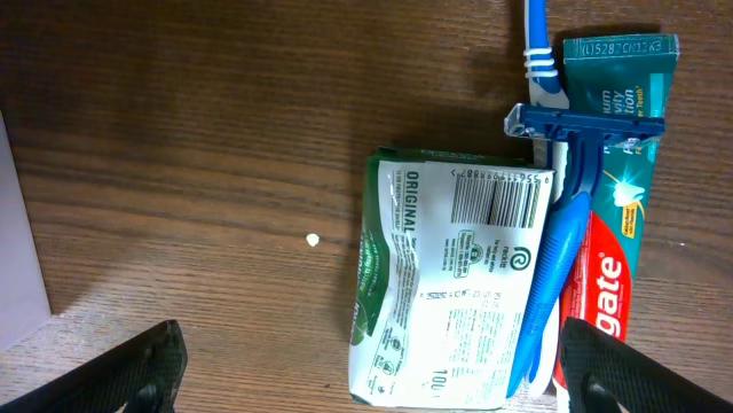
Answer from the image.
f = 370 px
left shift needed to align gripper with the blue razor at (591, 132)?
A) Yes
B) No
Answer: B
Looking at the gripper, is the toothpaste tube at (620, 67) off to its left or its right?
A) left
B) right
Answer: B
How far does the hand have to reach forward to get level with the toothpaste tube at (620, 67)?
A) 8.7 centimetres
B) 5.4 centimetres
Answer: B
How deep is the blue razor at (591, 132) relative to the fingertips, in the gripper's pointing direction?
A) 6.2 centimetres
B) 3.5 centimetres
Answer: B
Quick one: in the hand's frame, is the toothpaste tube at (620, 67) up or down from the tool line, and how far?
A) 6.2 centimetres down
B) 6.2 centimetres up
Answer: B
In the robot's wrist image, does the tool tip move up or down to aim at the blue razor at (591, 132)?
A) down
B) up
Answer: B
